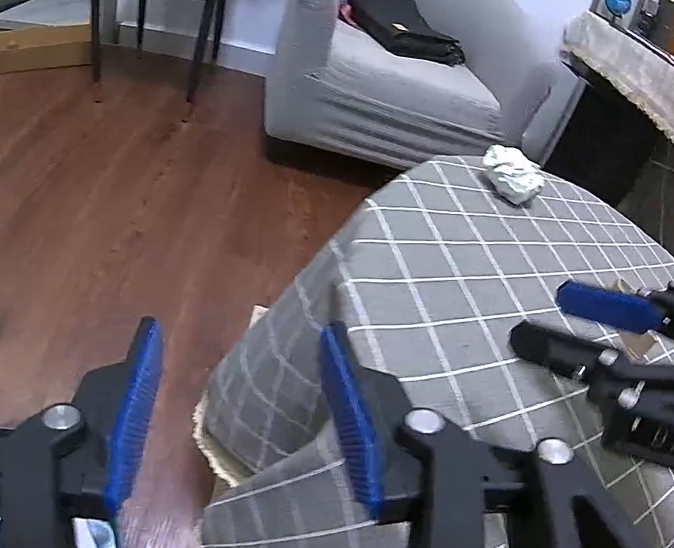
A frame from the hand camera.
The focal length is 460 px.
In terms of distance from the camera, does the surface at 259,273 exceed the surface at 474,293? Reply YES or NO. YES.
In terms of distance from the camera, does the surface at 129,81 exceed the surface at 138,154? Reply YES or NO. YES.
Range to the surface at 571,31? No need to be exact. About 1.4 m.
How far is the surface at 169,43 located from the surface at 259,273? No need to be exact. 1.1 m
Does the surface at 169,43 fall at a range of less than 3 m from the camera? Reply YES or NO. YES.
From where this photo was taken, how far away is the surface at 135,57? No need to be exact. It's 1.5 m away.
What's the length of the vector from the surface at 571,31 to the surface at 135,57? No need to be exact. Best guess: 1.7 m.
